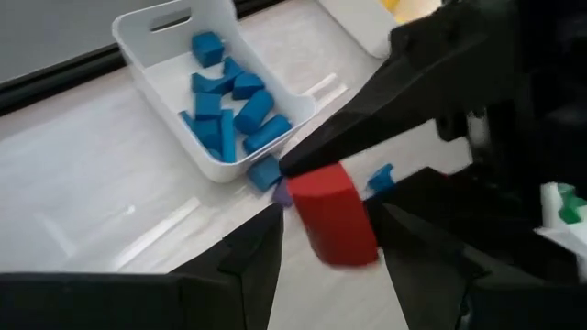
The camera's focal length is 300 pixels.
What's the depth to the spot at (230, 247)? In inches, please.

2.8

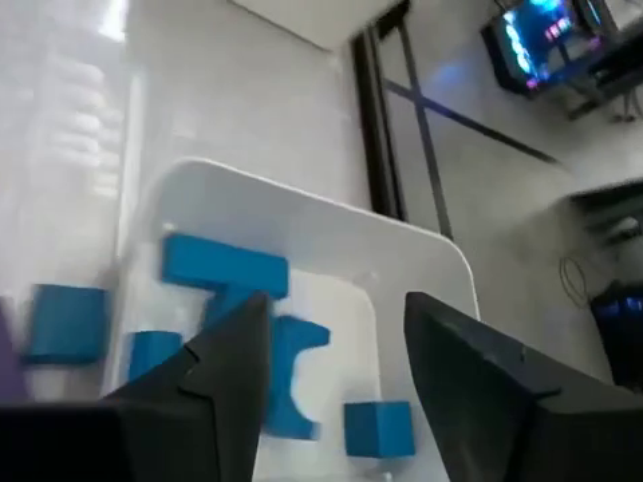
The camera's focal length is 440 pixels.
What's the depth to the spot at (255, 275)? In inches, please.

10.2

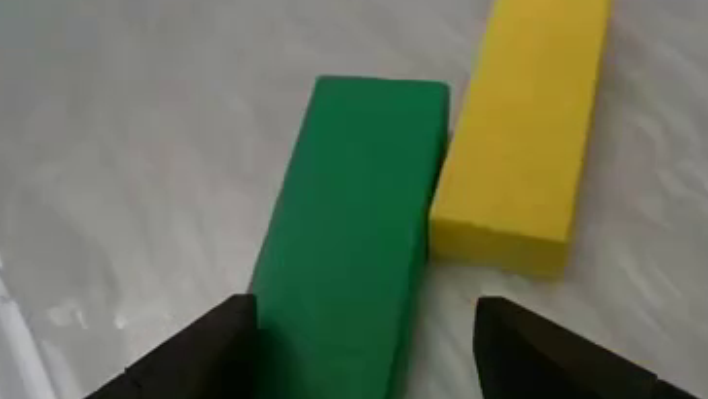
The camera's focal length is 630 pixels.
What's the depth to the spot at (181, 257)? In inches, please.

5.5

